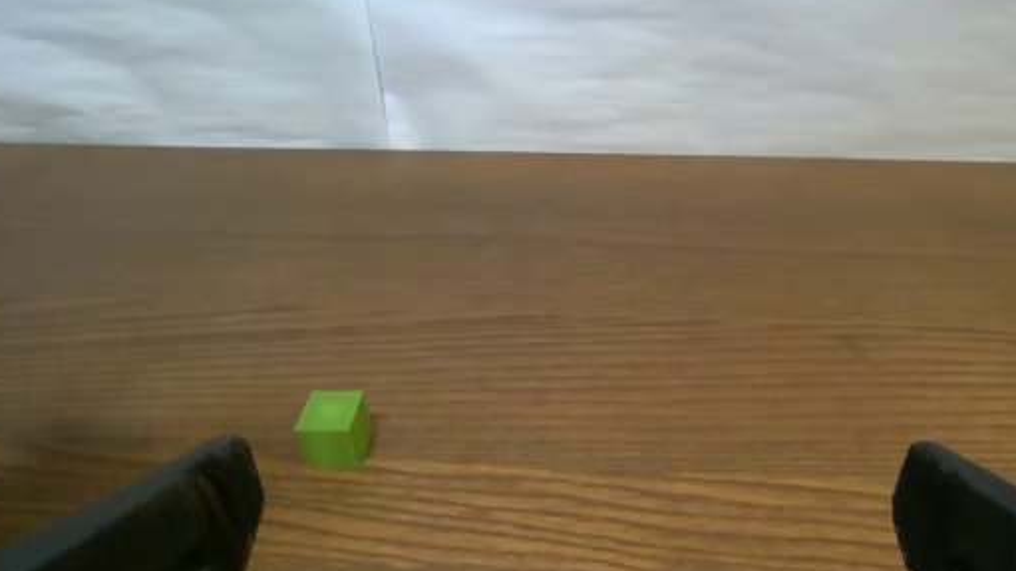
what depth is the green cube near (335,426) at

31 centimetres

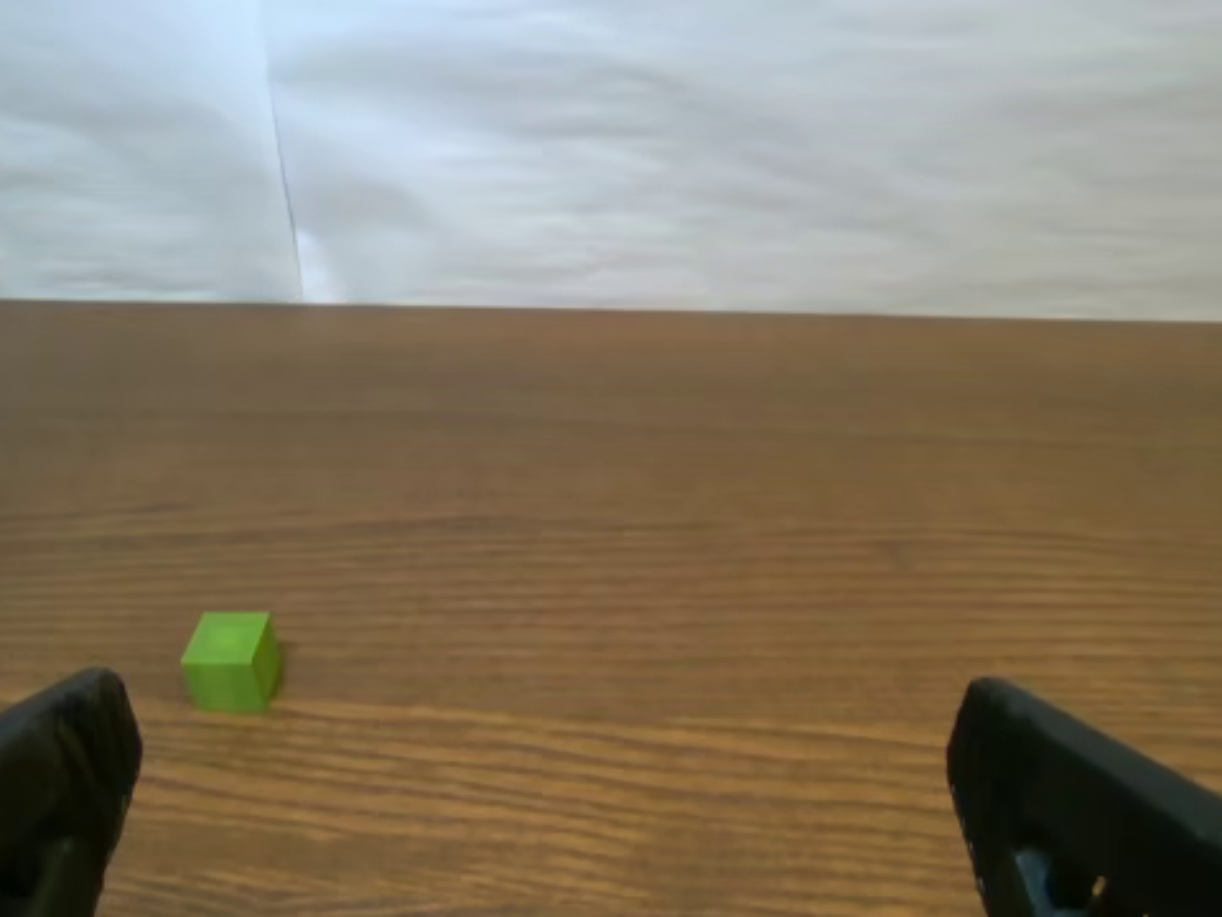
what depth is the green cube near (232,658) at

31 centimetres

